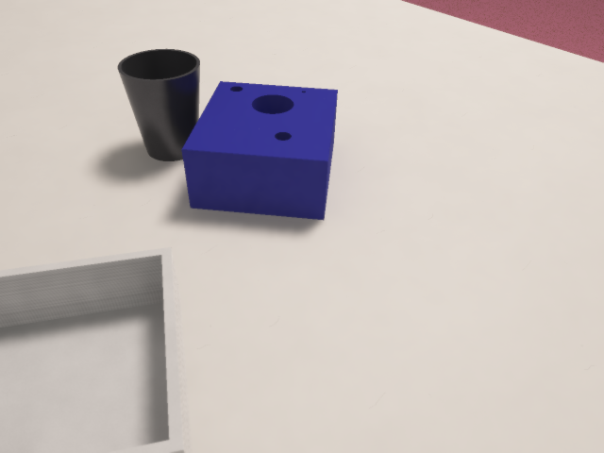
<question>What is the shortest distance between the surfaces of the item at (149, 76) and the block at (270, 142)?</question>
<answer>About 1.2 centimetres.</answer>
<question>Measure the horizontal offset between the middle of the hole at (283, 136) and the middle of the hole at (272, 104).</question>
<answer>About 5.9 centimetres.</answer>
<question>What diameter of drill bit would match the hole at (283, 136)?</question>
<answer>About 1.4 centimetres.</answer>
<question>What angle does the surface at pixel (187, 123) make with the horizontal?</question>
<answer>About 83 deg.</answer>
